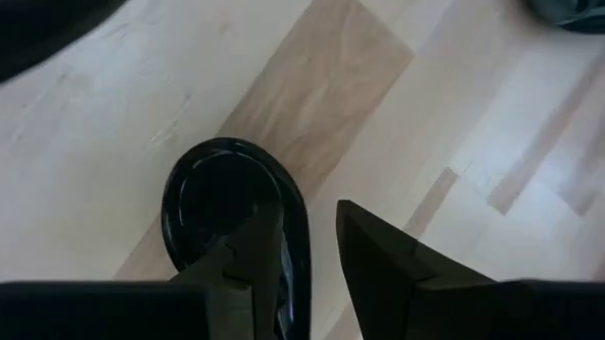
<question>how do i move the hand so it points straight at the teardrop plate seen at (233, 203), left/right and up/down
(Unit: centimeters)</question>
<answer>left: 2.6 / up: 0.3</answer>
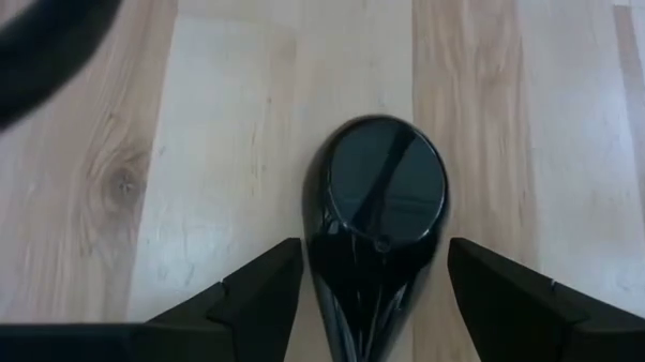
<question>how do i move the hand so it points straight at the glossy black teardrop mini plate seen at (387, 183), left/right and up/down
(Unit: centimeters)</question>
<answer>right: 0.3 / up: 2.3</answer>
